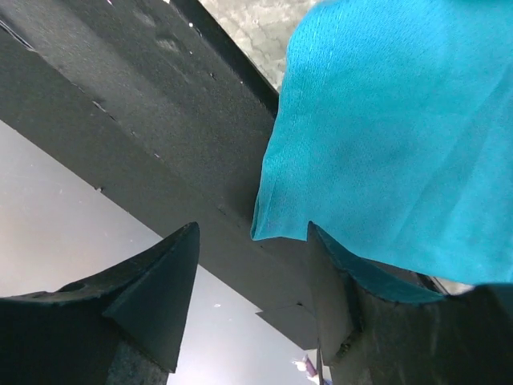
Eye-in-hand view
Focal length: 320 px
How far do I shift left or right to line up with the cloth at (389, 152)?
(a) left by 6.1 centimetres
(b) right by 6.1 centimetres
b
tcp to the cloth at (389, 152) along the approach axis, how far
2.0 centimetres
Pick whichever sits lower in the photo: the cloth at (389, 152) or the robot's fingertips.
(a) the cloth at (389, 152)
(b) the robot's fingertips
b
